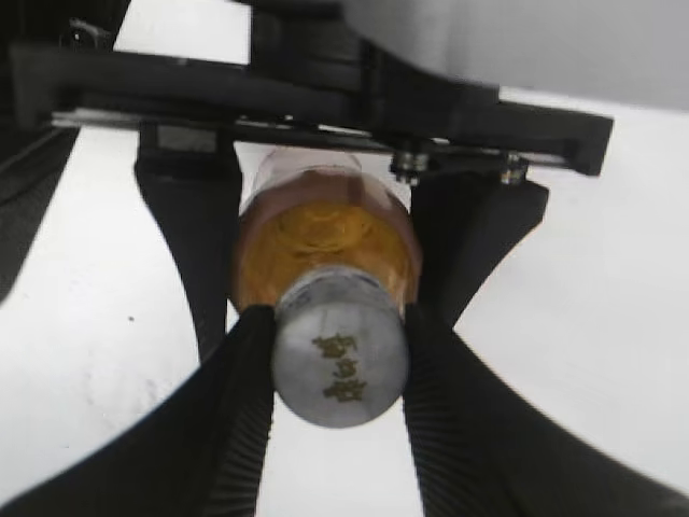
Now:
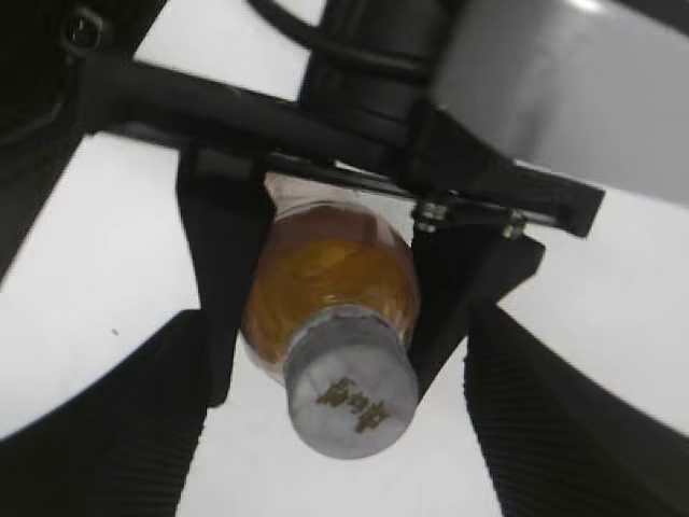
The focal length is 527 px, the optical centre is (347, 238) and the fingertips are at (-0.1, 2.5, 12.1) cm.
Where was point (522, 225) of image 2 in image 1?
[523, 169]
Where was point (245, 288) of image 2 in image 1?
[228, 260]
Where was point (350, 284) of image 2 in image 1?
[339, 248]
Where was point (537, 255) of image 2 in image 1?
[542, 200]
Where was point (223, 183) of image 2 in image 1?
[189, 156]
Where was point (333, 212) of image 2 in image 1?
[317, 176]
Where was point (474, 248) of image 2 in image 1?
[471, 201]
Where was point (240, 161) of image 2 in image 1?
[203, 133]
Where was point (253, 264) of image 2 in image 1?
[231, 235]
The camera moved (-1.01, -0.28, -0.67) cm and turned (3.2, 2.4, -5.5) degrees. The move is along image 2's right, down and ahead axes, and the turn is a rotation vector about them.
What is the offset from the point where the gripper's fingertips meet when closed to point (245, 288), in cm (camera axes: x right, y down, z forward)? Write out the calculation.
Same point in image 1: (228, 260)
Lens distortion: small
Without the rotation = (228, 260) rotated by (-3.2, -2.4, 5.5) degrees = (201, 277)
Parallax in x = 201 − 245 = -44 px
Pixels from centre = 201 − 347 = -146 px
Depth = (focal length × move right − pixels from centre × move ahead) ÷ parallax = (527 × (-1.01) − (-146) × (-0.67)) ÷ (-44) = (-532.27 − 97.82) ÷ (-44) = -630.09 ÷ (-44) = 14.3 cm
Right of the camera = (x − centre x) × depth ÷ focal length = (245 − 347) × 14.3 ÷ 527 = -2.8 cm
Down from the camera = (y − centre y) × depth ÷ focal length = (288 − 238) × 14.3 ÷ 527 = 1.4 cm
Offset = (right, down, depth) − fingertips = (-2.8, 1.4, 14.3) − (-0.1, 2.5, 12.1) = (-2.7, -1.1, 2.2) cm
Would closing now pinch that exact spot? no
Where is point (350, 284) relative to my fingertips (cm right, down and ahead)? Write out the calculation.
Same point in image 1: (339, 248)
Lens distortion: small
Without the rotation = (339, 248) rotated by (-3.2, -2.4, 5.5) degrees = (315, 276)
Parallax in x = 315 − 350 = -35 px
Pixels from centre = 315 − 347 = -32 px
Depth = (focal length × move right − pixels from centre × move ahead) ÷ parallax = (527 × (-1.01) − (-32) × (-0.67)) ÷ (-35) = (-532.27 − 21.44) ÷ (-35) = -553.71 ÷ (-35) = 15.8 cm
Right of the camera = (x − centre x) × depth ÷ focal length = (350 − 347) × 15.8 ÷ 527 = 0.1 cm
Down from the camera = (y − centre y) × depth ÷ focal length = (284 − 238) × 15.8 ÷ 527 = 1.4 cm
Offset = (right, down, depth) − fingertips = (0.1, 1.4, 15.8) − (-0.1, 2.5, 12.1) = (0.2, -1.1, 3.7) cm
Would closing now pinch that exact spot? no
